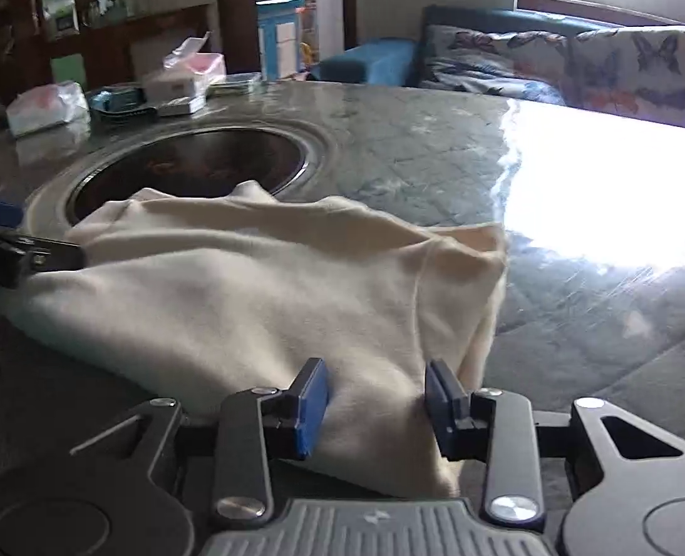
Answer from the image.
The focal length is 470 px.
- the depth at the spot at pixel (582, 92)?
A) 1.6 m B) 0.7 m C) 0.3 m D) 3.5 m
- A) 1.6 m
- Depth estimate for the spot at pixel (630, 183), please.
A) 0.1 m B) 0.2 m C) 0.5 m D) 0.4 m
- D) 0.4 m
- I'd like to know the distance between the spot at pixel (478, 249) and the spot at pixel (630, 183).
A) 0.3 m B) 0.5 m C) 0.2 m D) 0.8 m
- C) 0.2 m
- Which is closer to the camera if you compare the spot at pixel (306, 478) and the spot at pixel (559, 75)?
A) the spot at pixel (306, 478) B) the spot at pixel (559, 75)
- A) the spot at pixel (306, 478)
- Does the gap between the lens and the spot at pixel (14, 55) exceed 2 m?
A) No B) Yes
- B) Yes
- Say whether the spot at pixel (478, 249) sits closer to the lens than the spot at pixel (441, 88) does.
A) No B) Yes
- B) Yes
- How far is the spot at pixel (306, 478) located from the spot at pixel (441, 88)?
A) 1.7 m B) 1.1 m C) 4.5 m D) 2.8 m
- A) 1.7 m
